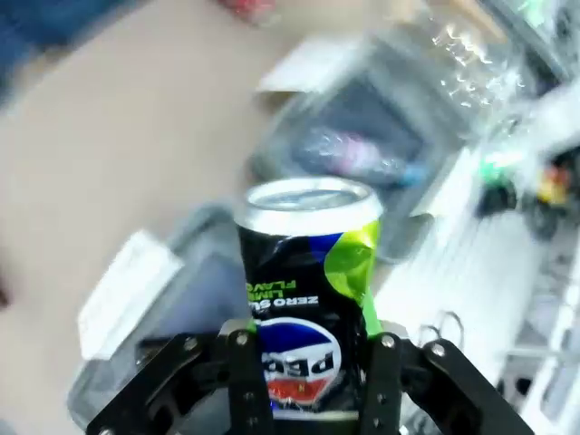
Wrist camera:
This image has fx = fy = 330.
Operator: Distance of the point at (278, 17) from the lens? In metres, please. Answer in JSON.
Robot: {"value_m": 0.486}
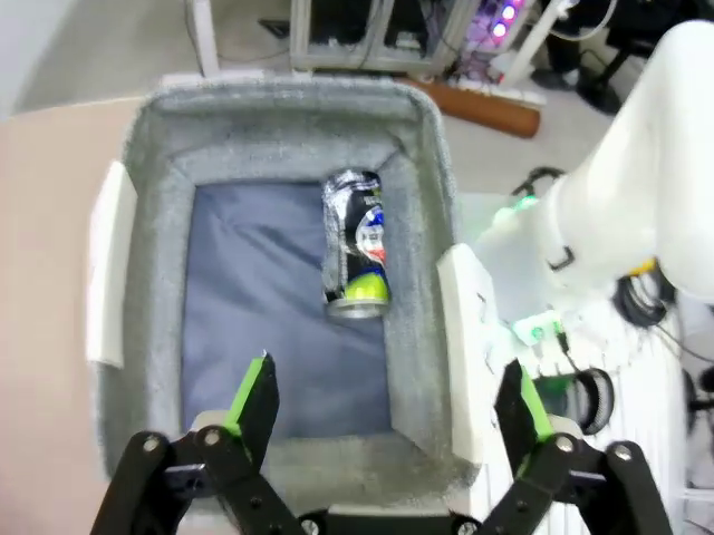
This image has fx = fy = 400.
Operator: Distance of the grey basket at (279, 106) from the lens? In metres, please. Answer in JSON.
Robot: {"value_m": 0.287}
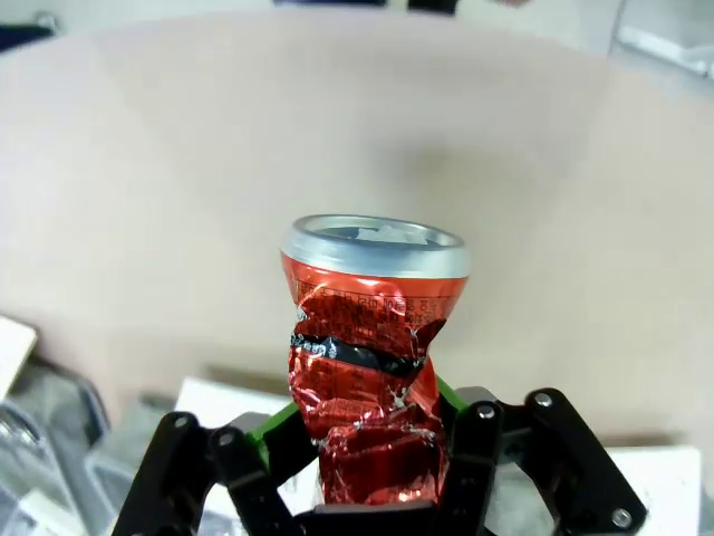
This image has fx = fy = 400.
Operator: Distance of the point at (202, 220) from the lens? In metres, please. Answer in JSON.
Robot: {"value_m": 0.288}
